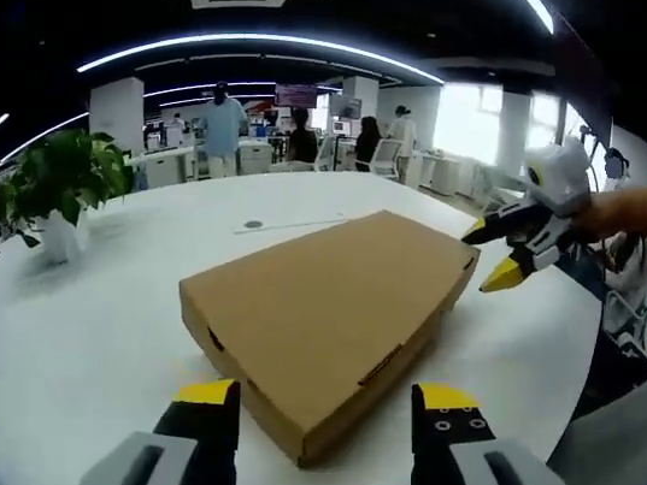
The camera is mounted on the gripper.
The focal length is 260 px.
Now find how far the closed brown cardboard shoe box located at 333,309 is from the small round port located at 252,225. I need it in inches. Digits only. 15.7
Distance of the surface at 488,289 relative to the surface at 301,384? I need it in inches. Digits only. 8.4
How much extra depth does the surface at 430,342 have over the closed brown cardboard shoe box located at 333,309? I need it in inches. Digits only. 3.5
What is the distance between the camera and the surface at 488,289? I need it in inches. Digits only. 8.7
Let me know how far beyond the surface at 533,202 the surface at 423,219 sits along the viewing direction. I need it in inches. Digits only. 16.4
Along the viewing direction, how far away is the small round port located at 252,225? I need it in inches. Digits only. 20.6
